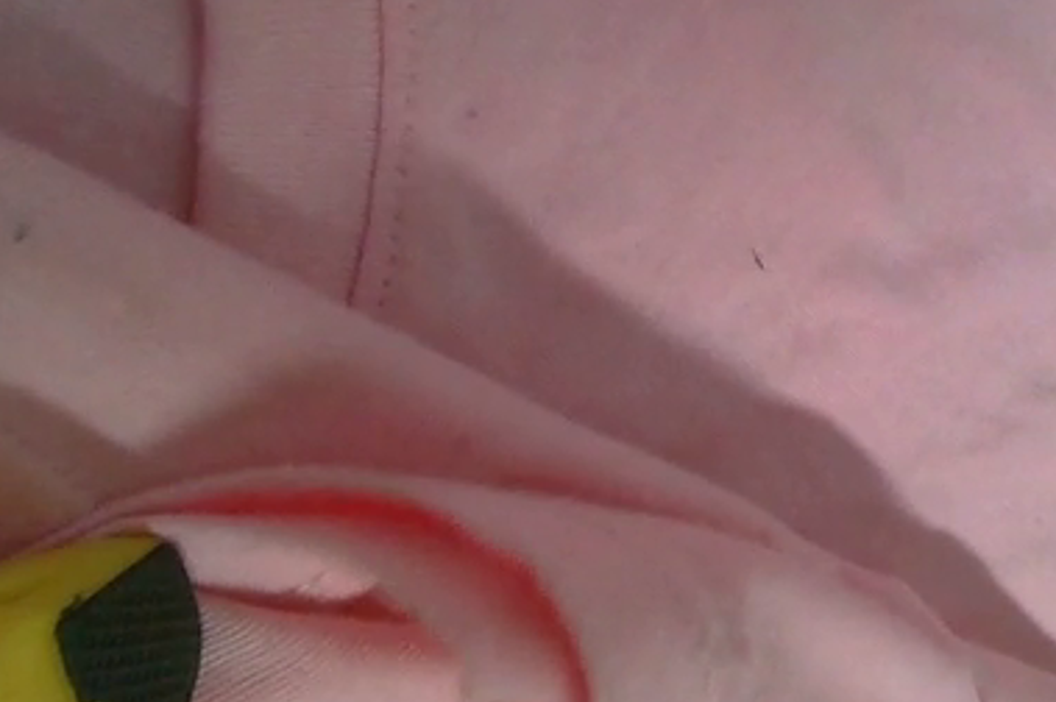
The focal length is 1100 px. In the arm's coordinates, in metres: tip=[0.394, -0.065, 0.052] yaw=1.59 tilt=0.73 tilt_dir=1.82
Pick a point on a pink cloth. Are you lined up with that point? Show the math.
Pink cloth: pixel (812, 4)
Spot straight below the gripper: (502, 452)
Gap right in the picture ≈ 0.049 m
Gap up in the picture ≈ 0.043 m
Picture right, in the arm's axes = (cos(yaw), sin(yaw)) = (cos(1.59), sin(1.59)) = (-0.019, 1.000)
Picture up, in the arm's axes = (-sin(yaw), cos(yaw)) = (-1.000, -0.019)
Move = gap right × picture right + gap up × picture up = 0.049 × (-0.019, 1.000) + 0.043 × (-1.000, -0.019) = (-0.044, 0.048) m
Goal = tip + move = (0.394, -0.065) + (-0.044, 0.048) = (0.350, -0.017) m
Distance to move = √((-0.044)² + 0.048²) = 0.065 m
Lined up (within 0.02 m)? 0.065 ≥ 0.02, so no
